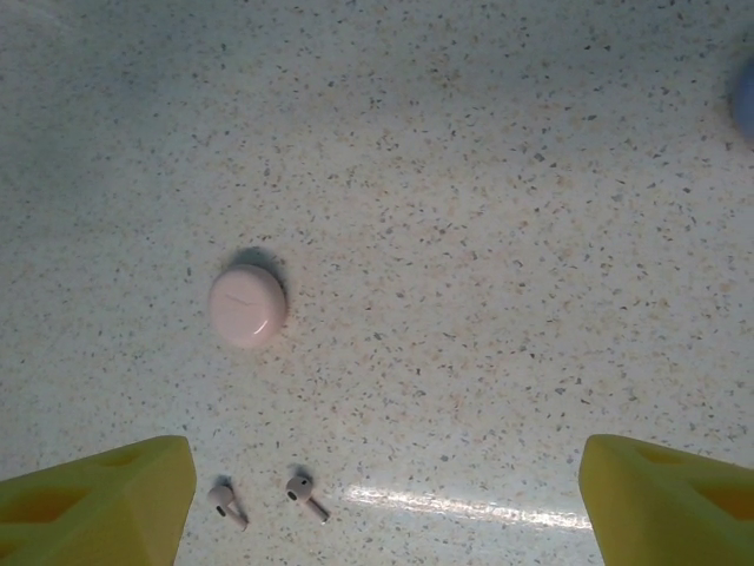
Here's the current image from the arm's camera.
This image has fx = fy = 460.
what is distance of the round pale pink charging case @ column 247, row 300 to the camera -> Approximately 10.4 in.
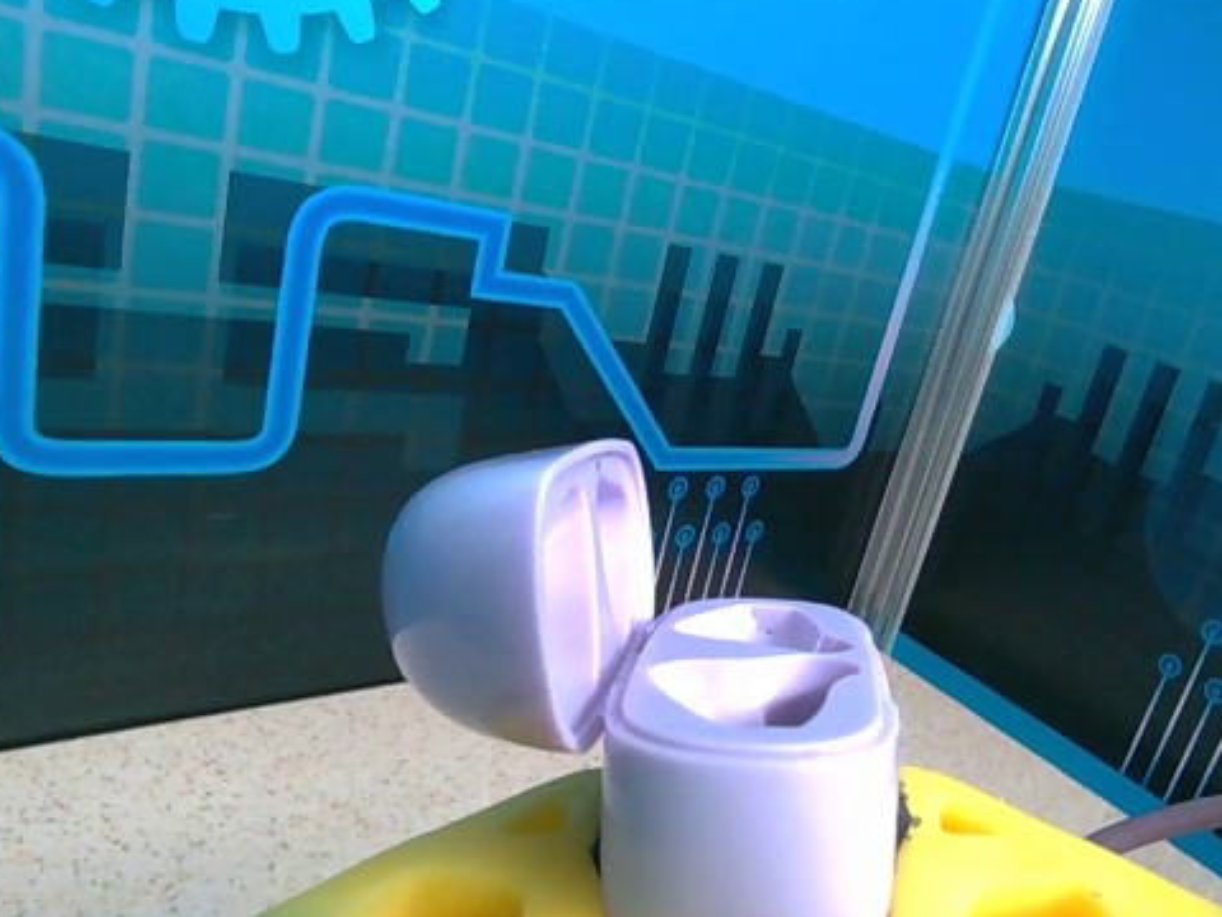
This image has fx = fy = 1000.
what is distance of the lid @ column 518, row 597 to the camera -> Approximately 2.9 in.
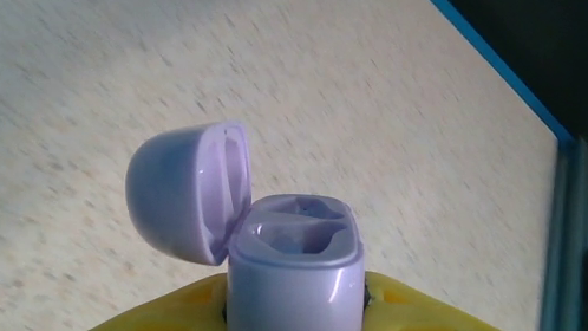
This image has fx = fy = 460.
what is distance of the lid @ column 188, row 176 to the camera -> Approximately 3.1 in.
